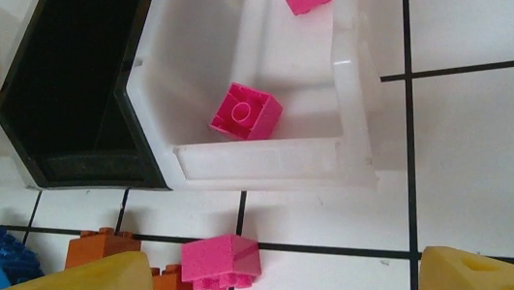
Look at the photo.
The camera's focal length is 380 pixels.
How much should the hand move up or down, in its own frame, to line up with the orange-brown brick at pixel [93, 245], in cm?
9.5 cm down
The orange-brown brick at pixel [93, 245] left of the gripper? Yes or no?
yes
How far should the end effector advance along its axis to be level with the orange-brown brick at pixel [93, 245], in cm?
10.8 cm
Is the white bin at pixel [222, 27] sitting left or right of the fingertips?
left
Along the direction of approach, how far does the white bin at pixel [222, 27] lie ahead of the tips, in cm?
20.6 cm
